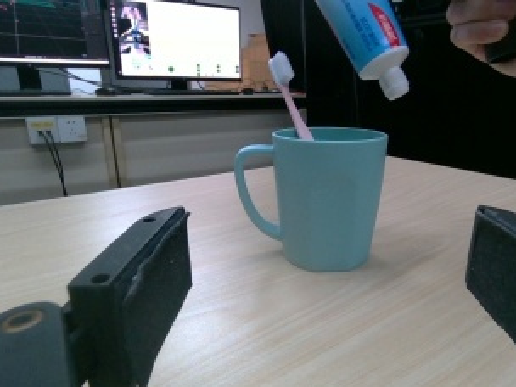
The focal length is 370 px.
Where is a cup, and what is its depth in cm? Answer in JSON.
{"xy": [330, 165], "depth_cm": 24.8}
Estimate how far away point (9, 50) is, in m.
1.405
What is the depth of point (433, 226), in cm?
37.7
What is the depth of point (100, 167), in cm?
138.5
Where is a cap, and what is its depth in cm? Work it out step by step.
Location: (392, 80)
Endpoints: (387, 70), (400, 96)
Apparent span = sqrt((400 - 387)^2 + (96 - 70)^2) = 29 px
Actual span: about 2.0 cm
Distance = focal length * actual span / apparent span = 370 * 2.0 / 29 = 25.5 cm
